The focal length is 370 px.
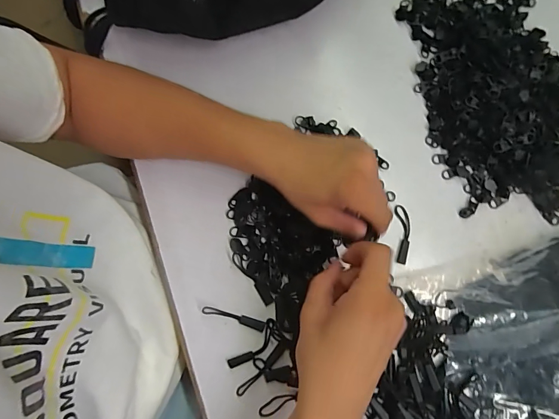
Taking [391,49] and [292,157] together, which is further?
[391,49]

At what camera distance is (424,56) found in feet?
1.247

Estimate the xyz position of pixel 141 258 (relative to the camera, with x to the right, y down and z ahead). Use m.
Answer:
(-0.129, 0.046, 0.362)

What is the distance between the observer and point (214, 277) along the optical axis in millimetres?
360

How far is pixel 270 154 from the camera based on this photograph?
11.37 inches

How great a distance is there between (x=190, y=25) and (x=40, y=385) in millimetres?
322

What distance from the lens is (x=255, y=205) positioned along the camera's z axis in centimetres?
36.5

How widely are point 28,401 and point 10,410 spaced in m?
0.016

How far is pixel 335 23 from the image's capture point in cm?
39.3

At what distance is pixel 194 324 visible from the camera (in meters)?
0.352

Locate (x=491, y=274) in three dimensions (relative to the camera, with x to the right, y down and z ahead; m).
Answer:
(0.206, 0.063, 0.338)

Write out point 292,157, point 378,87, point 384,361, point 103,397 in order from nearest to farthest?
point 384,361, point 292,157, point 103,397, point 378,87

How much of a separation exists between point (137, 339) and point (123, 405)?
0.196 feet

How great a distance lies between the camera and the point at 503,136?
0.337 meters

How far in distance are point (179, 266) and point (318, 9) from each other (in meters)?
0.303

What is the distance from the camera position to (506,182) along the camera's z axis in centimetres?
34.6

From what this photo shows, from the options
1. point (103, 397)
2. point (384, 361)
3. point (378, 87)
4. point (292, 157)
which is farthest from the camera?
point (378, 87)

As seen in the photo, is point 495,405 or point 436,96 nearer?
point 495,405

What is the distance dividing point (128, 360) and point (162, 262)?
9.7cm

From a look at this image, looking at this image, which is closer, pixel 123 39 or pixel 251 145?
pixel 251 145

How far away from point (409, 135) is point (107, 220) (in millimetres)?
299

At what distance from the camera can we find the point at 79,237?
32.0 cm

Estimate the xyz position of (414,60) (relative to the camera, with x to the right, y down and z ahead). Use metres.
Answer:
(0.146, -0.161, 0.383)
